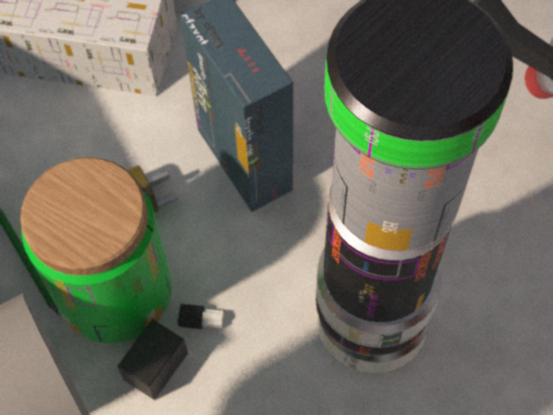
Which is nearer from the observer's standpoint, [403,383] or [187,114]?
[403,383]

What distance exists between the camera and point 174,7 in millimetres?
895

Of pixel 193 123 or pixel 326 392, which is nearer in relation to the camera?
pixel 326 392

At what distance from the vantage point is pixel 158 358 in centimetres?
73.9

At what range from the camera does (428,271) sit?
0.61m

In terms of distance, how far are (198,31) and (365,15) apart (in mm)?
265

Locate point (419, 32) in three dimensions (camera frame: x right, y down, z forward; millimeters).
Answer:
(65, -80, 468)

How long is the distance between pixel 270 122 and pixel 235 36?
0.212 ft

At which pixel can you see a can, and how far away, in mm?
(416,79), 456 mm

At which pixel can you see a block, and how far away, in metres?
(153, 359), 0.739 metres

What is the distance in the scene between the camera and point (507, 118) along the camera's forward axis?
34.19 inches

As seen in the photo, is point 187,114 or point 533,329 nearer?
point 533,329

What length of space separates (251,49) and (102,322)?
22.2cm

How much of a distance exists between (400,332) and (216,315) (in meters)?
0.16

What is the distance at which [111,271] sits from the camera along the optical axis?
67.3cm

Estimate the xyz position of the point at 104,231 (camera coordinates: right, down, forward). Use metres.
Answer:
(-0.113, 0.016, 0.668)

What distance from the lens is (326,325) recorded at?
73.3 cm

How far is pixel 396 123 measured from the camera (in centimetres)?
44.7

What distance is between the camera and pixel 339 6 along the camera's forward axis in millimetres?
924
